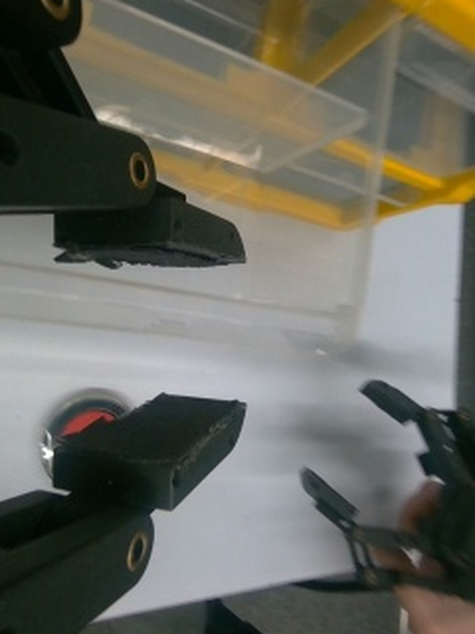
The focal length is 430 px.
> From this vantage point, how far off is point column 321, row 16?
Depth: 6.9 inches.
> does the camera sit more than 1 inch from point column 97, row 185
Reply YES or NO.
YES
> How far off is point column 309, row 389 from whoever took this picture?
It's 14.4 inches away.
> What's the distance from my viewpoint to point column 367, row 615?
About 49.2 inches from the camera.
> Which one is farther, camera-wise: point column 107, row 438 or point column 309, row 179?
I'd go with point column 309, row 179.
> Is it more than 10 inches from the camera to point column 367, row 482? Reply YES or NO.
YES
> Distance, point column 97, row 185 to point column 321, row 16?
Somewhere around 6.5 inches.
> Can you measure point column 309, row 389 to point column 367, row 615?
Looks like 48.0 inches.
